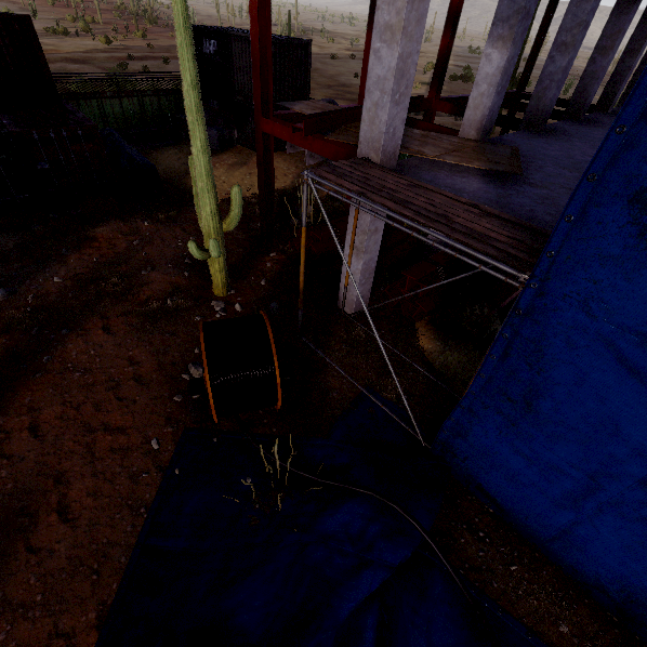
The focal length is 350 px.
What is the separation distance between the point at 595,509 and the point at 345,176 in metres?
5.97

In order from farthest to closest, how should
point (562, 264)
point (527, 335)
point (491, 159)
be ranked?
1. point (491, 159)
2. point (527, 335)
3. point (562, 264)

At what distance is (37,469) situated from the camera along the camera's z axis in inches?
231

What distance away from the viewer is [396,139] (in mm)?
6760

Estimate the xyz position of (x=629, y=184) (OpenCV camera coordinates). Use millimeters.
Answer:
(2619, -1192, 2939)

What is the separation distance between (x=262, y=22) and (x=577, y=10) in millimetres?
8694

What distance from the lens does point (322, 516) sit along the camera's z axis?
542 cm

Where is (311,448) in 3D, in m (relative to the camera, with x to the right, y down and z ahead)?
(-0.23, 2.29, 6.37)

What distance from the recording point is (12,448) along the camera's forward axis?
6.10 meters

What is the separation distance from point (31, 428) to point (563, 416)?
338 inches

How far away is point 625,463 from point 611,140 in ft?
11.3

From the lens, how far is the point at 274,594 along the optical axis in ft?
15.7

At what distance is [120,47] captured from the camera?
208ft

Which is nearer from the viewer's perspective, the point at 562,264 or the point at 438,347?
the point at 562,264

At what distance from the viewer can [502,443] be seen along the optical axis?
16.8 feet

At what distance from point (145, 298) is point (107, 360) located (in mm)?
2144

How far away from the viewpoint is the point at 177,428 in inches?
260

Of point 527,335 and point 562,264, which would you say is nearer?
point 562,264

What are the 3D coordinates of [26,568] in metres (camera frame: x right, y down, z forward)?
(-4.13, 3.41, 4.87)

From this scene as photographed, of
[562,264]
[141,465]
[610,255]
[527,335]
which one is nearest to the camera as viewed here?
[610,255]

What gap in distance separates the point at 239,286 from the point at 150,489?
572 cm

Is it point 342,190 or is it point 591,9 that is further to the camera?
point 591,9

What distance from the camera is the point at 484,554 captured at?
5395 millimetres
